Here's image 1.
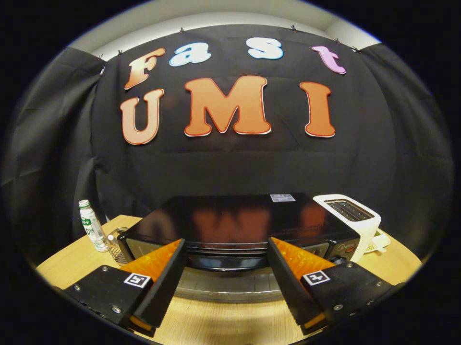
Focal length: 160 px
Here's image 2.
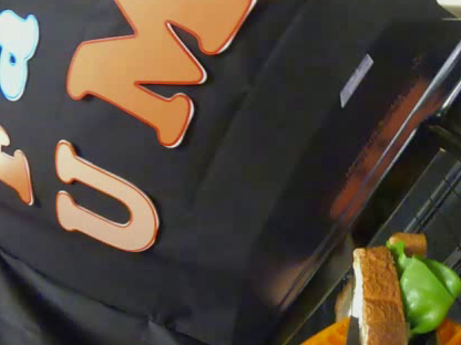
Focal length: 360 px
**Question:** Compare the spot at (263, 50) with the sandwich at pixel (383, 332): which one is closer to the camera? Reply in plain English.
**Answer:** I'd say the sandwich at pixel (383, 332).

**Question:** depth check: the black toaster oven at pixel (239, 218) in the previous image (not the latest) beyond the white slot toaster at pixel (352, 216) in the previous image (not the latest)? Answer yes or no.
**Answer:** No.

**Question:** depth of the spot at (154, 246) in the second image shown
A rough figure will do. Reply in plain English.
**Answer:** Close to 81 cm.

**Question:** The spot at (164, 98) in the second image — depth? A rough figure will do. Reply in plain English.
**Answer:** Roughly 63 cm from the viewpoint.

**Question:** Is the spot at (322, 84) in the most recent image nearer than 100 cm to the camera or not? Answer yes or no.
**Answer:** Yes.

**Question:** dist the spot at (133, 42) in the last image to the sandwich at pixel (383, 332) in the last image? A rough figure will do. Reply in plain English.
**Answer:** Approximately 63 cm.

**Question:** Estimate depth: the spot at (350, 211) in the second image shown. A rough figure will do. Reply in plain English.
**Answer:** The depth is 15 cm.

